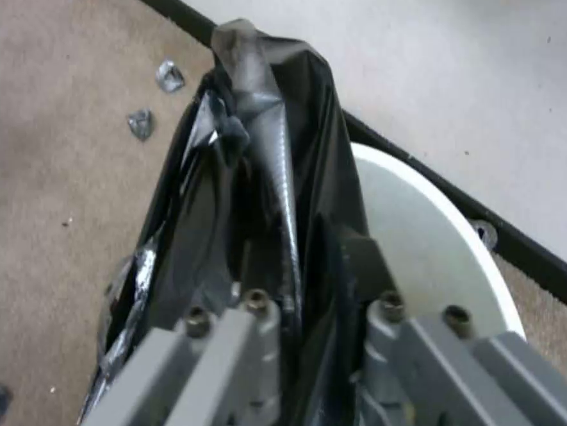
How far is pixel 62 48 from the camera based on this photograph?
2.324ft

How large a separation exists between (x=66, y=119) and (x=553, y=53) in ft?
2.639

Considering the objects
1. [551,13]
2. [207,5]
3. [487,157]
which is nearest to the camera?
[551,13]

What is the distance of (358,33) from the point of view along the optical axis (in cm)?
45.5

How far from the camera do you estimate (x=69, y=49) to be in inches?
27.81

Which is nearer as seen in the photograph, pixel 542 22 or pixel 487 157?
pixel 542 22

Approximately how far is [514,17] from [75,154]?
28.48 inches

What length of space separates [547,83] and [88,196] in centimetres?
71.1

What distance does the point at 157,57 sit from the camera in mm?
681

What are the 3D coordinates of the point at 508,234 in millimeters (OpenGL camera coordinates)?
(365, -26, -495)

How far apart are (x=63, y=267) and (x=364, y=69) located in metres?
0.567

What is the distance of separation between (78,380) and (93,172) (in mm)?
284

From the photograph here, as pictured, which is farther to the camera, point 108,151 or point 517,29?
point 108,151

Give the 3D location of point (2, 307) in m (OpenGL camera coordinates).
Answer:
(-0.471, -0.119, -0.516)

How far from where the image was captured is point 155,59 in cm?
68.0

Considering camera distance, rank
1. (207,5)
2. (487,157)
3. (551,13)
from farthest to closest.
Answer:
1. (207,5)
2. (487,157)
3. (551,13)

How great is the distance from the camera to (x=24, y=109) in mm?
656

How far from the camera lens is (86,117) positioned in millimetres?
642

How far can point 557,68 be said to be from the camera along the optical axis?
329 mm

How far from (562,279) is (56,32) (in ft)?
3.556

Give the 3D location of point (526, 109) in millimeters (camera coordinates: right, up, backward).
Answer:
(298, 95, -374)

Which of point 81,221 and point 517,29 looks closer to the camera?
point 517,29

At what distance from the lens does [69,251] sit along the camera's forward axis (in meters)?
0.545
